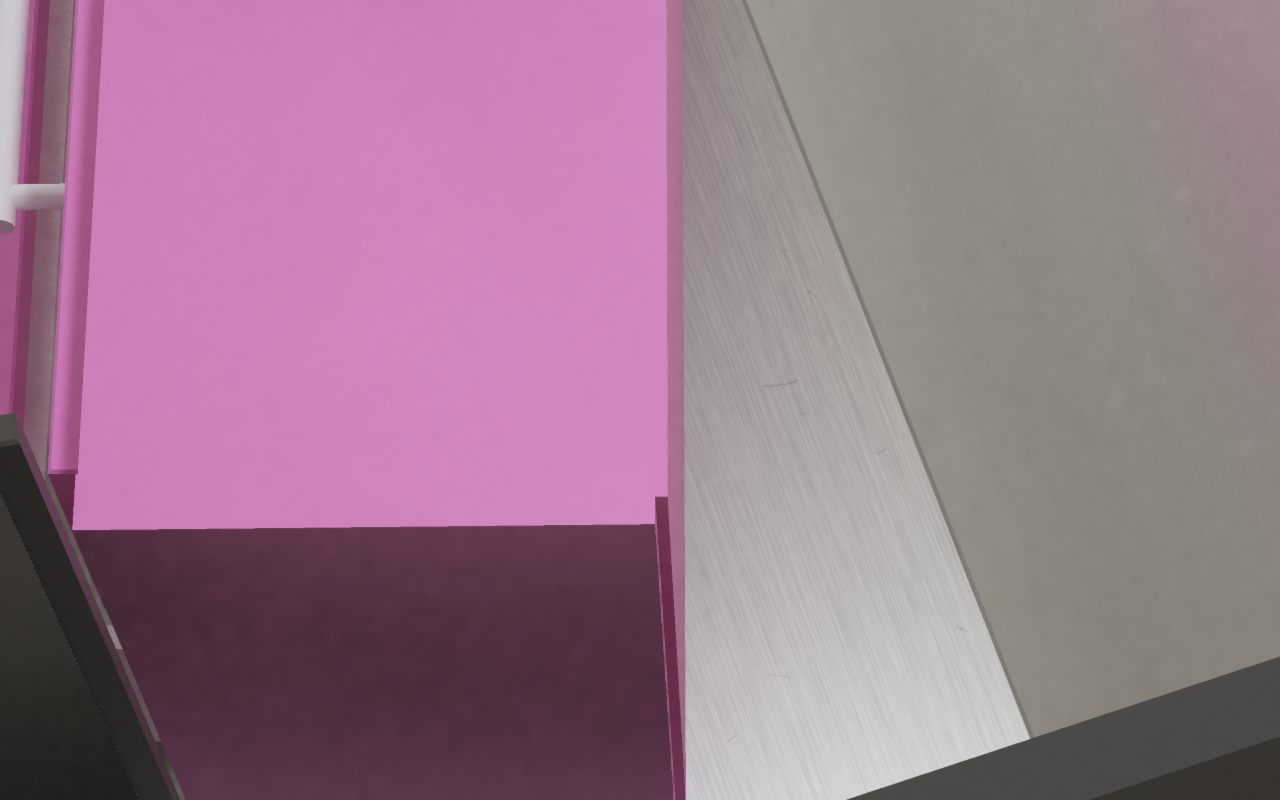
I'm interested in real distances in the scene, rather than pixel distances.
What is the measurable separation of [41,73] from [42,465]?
5.49 inches

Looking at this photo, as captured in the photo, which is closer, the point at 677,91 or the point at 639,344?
the point at 639,344

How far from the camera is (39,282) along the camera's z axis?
1381 mm

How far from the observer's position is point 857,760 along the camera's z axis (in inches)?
56.03

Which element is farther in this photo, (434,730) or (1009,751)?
(434,730)

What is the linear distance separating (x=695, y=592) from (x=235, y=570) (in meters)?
0.293

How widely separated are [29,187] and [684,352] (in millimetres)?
290

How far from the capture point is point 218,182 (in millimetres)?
1202

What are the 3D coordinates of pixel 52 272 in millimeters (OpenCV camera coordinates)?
(-194, -42, 1383)

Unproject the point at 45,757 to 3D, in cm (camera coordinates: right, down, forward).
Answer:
(-16.5, 9.9, 116.0)

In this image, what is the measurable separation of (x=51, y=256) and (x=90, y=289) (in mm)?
200

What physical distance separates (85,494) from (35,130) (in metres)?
0.258

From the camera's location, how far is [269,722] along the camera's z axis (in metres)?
1.313

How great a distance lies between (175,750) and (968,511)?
0.988 m

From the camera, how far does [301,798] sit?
1.385m

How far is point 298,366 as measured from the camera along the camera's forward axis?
117.8cm

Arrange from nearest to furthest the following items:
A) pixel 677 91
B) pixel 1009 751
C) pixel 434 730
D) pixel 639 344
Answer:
1. pixel 1009 751
2. pixel 639 344
3. pixel 434 730
4. pixel 677 91

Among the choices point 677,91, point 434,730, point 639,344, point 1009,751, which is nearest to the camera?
point 1009,751

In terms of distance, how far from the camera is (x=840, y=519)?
1.458 m

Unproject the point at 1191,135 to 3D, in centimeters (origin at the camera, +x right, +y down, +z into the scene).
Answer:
(20.4, -9.8, 154.7)

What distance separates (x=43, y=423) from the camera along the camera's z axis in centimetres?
136.1

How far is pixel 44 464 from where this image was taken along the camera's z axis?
53.38 inches
